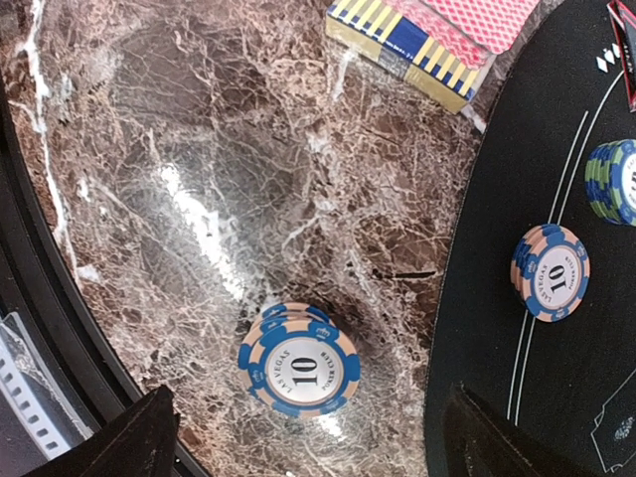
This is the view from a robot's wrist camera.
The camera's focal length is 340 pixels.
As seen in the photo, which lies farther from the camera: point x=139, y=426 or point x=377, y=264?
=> point x=377, y=264
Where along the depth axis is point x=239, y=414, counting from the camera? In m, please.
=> ~0.145 m
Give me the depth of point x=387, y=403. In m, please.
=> ~0.140 m
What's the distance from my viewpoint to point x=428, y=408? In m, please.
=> ~0.138 m
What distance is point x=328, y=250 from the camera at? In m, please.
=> ~0.137 m
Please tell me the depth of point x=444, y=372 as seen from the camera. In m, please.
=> ~0.136 m
